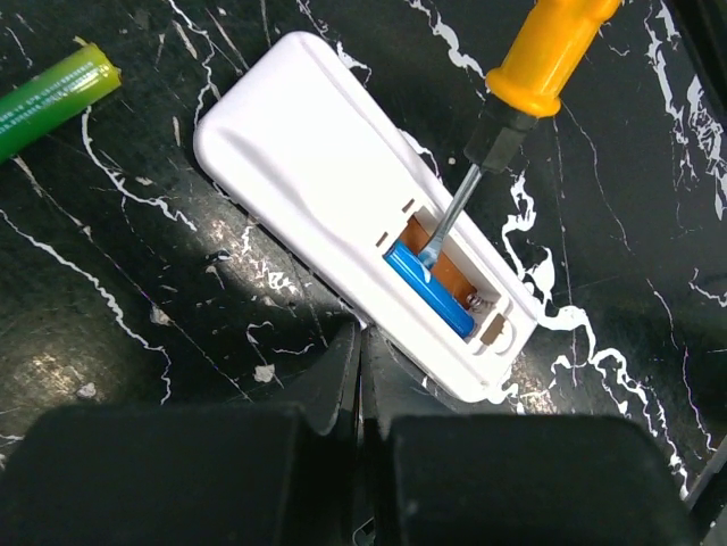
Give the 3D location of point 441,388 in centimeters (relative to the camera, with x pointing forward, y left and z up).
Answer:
(17.3, -3.0, -4.3)

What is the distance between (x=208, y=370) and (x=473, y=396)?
0.09 meters

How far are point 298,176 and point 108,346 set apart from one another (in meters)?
0.07

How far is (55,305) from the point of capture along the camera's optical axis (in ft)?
0.37

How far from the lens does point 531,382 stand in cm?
19.7

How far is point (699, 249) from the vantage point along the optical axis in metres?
0.24

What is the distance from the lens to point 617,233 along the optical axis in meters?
0.21

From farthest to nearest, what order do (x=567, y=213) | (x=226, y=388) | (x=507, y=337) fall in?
(x=567, y=213) > (x=507, y=337) > (x=226, y=388)

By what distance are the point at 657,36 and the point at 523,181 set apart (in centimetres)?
10.6

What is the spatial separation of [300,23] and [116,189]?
2.84 inches

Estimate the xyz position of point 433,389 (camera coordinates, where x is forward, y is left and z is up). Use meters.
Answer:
(0.172, -0.027, -0.044)

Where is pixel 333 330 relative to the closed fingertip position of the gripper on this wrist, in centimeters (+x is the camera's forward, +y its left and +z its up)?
(0.1, 0.9, 0.1)

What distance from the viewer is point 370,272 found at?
0.14 m

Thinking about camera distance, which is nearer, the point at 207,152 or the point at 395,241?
the point at 207,152

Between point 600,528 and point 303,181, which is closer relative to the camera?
point 600,528

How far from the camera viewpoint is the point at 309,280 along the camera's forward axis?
5.66 inches

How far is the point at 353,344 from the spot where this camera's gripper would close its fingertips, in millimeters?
28

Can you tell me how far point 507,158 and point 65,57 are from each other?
115 millimetres

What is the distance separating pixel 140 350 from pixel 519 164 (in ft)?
0.50

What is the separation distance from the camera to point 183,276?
127 millimetres

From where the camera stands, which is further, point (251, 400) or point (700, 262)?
point (700, 262)

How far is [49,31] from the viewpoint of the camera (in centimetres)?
10.6

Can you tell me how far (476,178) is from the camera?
0.410 ft

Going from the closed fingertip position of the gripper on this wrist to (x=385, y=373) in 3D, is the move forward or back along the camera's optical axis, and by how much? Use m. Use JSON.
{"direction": "back", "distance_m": 0.052}

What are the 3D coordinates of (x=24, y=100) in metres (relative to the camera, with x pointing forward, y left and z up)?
(0.098, 0.076, 0.039)

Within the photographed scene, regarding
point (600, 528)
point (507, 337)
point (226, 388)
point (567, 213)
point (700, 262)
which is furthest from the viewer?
point (700, 262)

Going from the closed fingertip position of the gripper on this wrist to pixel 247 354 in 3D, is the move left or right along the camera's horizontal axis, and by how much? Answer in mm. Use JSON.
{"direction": "left", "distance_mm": 35}
